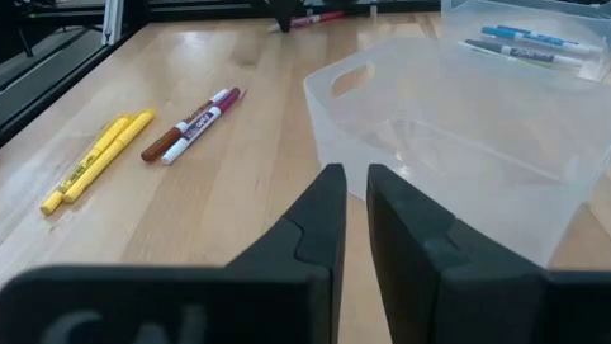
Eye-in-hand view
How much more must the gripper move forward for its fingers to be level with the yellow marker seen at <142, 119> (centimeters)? The yellow marker seen at <142, 119>: 30.1 centimeters.
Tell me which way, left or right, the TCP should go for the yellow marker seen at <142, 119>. Left, that's it.
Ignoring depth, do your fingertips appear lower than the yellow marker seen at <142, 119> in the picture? Yes.
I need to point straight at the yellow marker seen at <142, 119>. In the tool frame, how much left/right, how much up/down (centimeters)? It's 19.1 centimeters left and 8.9 centimeters down.
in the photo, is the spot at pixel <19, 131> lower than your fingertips No.
